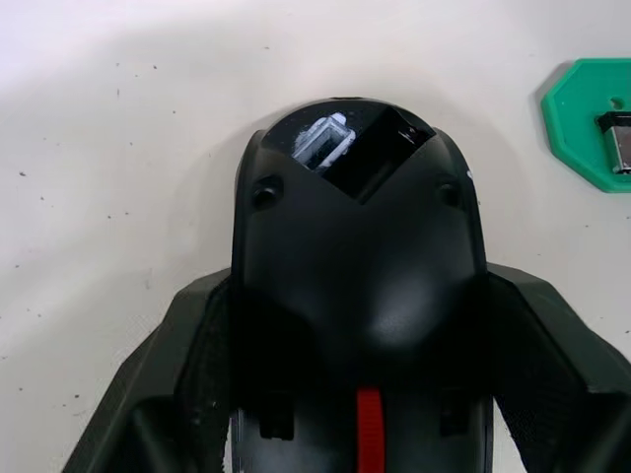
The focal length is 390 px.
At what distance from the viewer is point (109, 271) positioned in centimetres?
10.2

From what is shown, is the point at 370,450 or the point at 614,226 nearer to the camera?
the point at 370,450

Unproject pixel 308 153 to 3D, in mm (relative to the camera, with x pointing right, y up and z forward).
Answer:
(-2, 20, 90)

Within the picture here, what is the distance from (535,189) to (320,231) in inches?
2.83

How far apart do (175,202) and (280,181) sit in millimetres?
38

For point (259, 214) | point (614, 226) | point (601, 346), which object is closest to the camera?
point (601, 346)

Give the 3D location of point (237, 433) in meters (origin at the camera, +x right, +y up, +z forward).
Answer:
(-0.016, -0.039, 0.077)

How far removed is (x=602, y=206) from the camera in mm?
112

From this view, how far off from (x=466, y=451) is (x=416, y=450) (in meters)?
0.011

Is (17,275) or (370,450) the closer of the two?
(370,450)

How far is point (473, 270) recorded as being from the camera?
8.2 cm

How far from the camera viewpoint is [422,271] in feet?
0.260

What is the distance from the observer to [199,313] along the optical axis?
6.8 cm

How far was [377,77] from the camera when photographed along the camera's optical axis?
12.3cm

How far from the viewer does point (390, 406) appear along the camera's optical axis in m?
0.074

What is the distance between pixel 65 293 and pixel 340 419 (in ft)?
0.254

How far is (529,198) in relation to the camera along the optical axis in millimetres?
112

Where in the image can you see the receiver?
(617, 141)
